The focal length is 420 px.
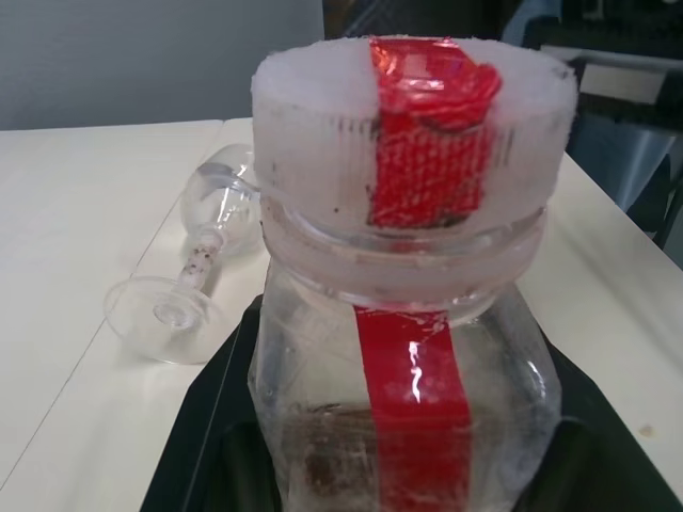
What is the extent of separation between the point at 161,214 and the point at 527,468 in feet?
1.288

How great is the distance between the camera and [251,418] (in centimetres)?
6.0

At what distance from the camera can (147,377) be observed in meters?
0.249

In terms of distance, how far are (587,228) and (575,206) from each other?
0.037 metres

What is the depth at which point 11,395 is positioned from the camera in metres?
0.246

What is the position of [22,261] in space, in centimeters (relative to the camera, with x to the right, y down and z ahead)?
(-27.0, 0.3, 35.1)

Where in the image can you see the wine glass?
(192, 273)

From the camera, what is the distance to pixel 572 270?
11.73 inches

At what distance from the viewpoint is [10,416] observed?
23.4 centimetres

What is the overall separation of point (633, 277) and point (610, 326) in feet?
0.185

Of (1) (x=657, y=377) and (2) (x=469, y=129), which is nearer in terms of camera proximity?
(2) (x=469, y=129)

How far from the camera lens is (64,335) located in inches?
10.98

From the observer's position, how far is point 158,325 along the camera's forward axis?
0.908 ft

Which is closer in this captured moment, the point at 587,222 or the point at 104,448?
the point at 104,448

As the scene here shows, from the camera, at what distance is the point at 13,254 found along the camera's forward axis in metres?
0.360

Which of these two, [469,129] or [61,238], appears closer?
[469,129]

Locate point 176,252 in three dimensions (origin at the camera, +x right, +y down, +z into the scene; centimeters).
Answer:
(-13.6, -0.5, 34.5)
